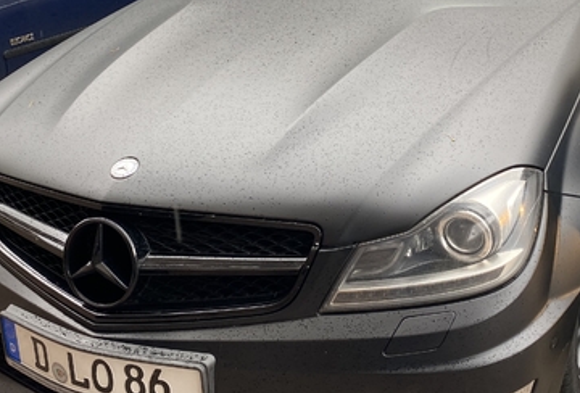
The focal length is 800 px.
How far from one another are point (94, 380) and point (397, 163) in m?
0.86

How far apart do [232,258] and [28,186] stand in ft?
1.94

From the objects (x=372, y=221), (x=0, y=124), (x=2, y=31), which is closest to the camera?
(x=372, y=221)

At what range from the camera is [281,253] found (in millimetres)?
1772

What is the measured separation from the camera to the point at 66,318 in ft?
6.38

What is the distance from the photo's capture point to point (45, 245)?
1979 mm

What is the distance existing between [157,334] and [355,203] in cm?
54

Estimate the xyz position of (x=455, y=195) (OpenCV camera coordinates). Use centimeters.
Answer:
(36, 0, 173)

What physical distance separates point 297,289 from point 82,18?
314cm

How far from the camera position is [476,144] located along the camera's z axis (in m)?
1.82

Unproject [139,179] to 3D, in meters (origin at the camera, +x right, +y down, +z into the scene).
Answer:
(-0.35, -0.04, 1.86)

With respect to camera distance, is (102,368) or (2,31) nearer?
(102,368)

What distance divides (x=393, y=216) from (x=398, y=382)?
1.16 feet

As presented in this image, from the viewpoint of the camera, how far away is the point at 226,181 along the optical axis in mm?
1809

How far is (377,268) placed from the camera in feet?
5.68

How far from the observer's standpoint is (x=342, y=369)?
1735 mm

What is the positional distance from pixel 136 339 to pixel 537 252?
3.04 feet

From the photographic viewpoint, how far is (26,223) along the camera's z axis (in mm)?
2033

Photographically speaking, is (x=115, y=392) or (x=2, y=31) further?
(x=2, y=31)

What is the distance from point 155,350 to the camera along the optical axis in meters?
1.83

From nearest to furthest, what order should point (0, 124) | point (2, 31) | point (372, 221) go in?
point (372, 221), point (0, 124), point (2, 31)

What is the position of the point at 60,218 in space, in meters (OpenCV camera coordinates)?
(-0.56, 0.05, 1.98)
